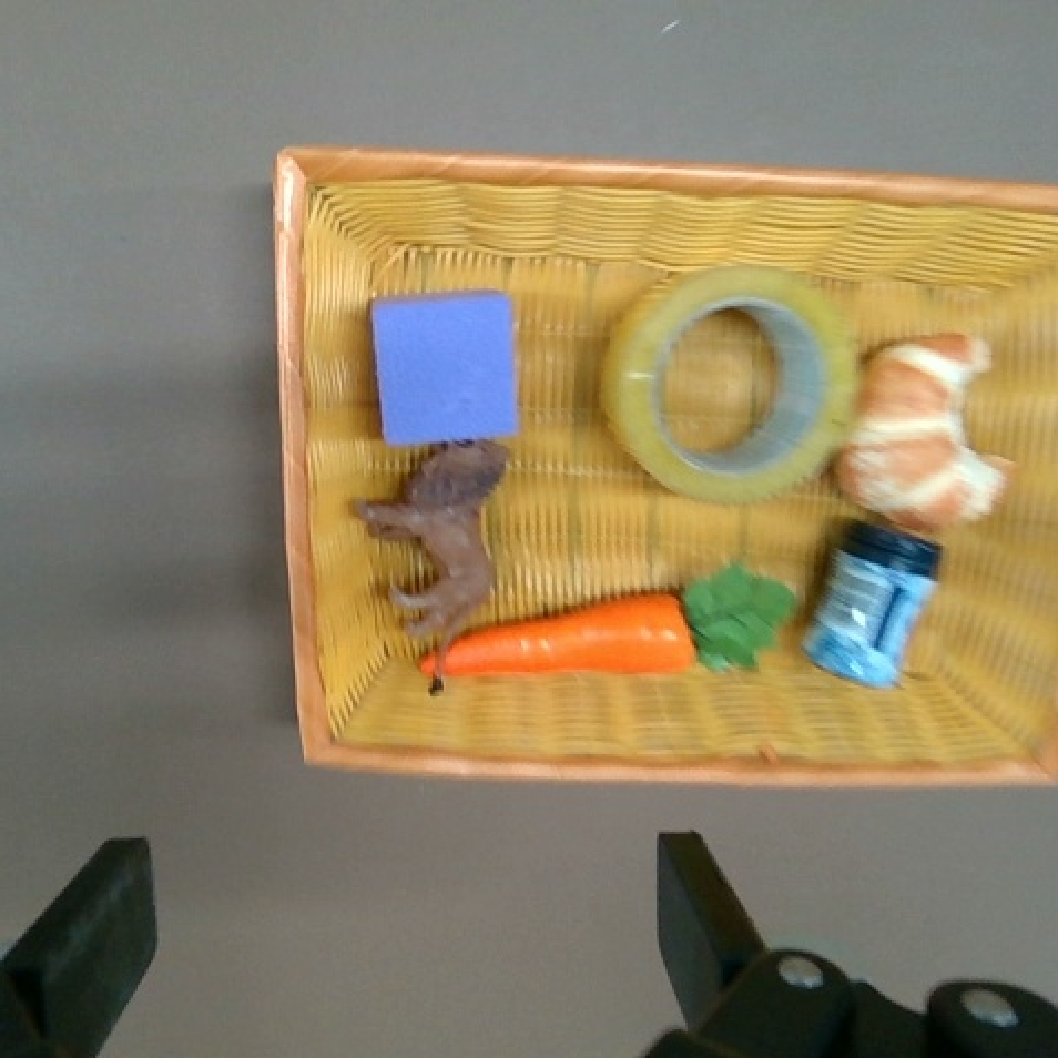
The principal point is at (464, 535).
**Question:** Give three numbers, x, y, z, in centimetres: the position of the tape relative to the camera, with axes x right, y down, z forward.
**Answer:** (7.6, -6.4, 39.2)

